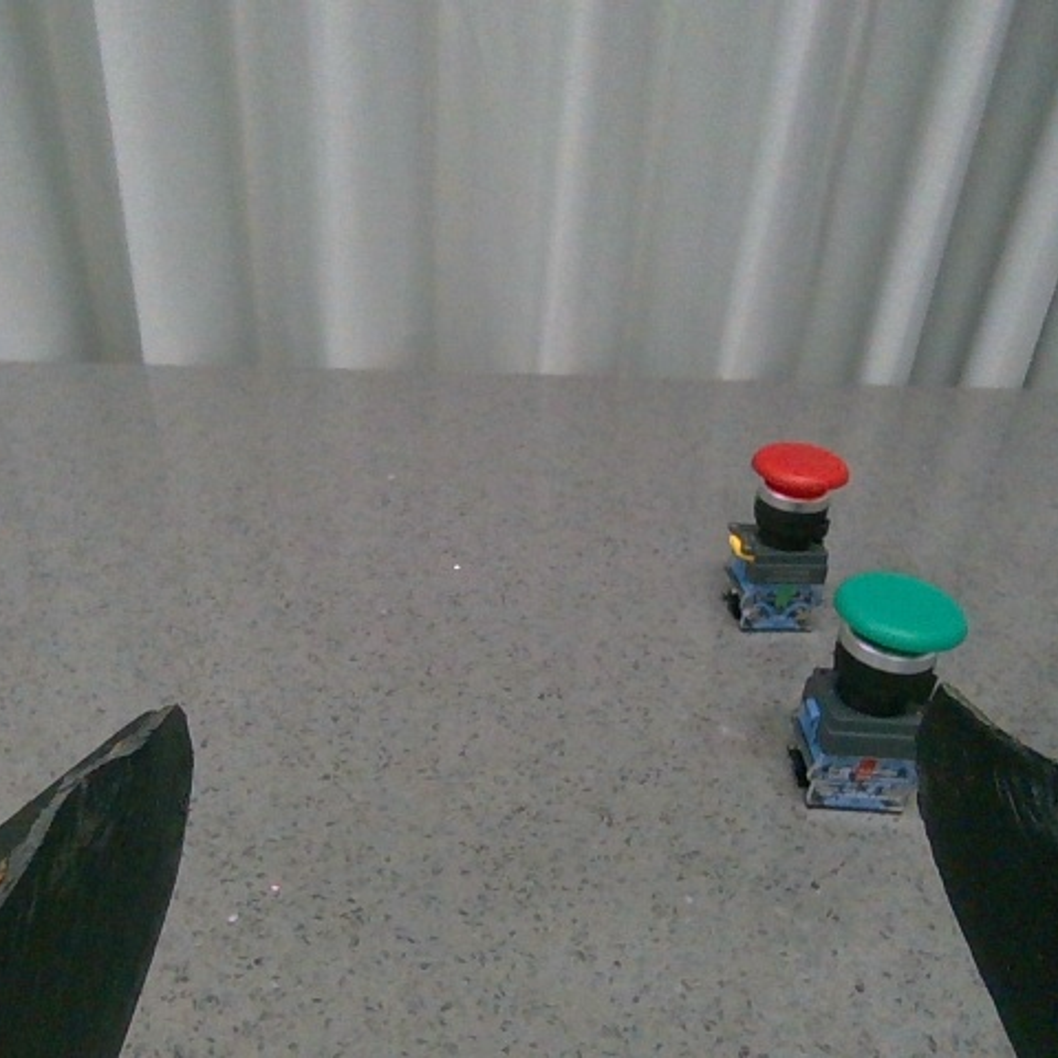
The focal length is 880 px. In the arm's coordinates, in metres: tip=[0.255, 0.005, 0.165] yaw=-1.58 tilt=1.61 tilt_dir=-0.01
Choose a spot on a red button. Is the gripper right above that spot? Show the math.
Red button: at (803, 472)
Where the gripper would land: below the picture
Gap right in the picture ~ 0.128 m
Gap up in the picture ~ 0.239 m
Picture right, in the arm's axes = (cos(yaw), sin(yaw)) = (cos(-1.58), sin(-1.58)) = (-0.009, -1.000)
Picture up, in the arm's axes = (-sin(yaw), cos(yaw)) = (1.000, -0.009)
Move = gap right * picture right + gap up * picture up = 0.128 * (-0.009, -1.000) + 0.239 * (1.000, -0.009) = (0.238, -0.130) m
New position = tip + move = (0.255, 0.005) + (0.238, -0.130) = (0.493, -0.125) m
Length of the move = sqrt(0.238**2 + (-0.130)**2) = 0.271 m
Lined up (within 0.02 m)? 0.271 >= 0.02, so no
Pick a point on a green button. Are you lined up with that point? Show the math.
Green button: at (895, 611)
Where the gripper would land: below the picture
Gap right in the picture ~ 0.123 m
Gap up in the picture ~ 0.140 m
Picture right, in the arm's axes = (cos(yaw), sin(yaw)) = (cos(-1.58), sin(-1.58)) = (-0.009, -1.000)
Picture up, in the arm's axes = (-sin(yaw), cos(yaw)) = (1.000, -0.009)
Move = gap right * picture right + gap up * picture up = 0.123 * (-0.009, -1.000) + 0.140 * (1.000, -0.009) = (0.139, -0.124) m
New position = tip + move = (0.255, 0.005) + (0.139, -0.124) = (0.394, -0.119) m
Length of the move = sqrt(0.139**2 + (-0.124)**2) = 0.186 m
Lined up (within 0.02 m)? 0.186 >= 0.02, so no
